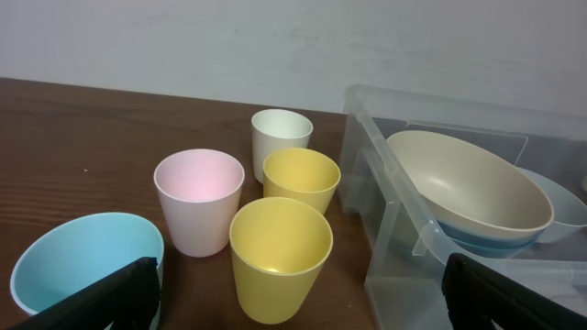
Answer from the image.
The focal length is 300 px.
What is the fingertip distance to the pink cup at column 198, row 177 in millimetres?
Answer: 222 millimetres
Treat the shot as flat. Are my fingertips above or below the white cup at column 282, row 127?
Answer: below
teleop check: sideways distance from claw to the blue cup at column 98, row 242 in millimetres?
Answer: left 139 millimetres
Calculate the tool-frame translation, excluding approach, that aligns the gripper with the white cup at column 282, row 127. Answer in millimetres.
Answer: left 18 millimetres; down 55 millimetres
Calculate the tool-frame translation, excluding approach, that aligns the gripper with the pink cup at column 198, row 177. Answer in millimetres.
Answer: left 96 millimetres; down 68 millimetres
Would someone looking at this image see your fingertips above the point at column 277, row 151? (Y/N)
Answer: N
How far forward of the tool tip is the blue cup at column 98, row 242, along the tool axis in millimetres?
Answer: 92 millimetres
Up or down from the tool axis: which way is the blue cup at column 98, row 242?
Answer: down
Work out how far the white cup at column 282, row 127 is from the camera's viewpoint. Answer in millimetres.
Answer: 390 millimetres
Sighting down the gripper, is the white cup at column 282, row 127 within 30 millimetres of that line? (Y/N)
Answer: N
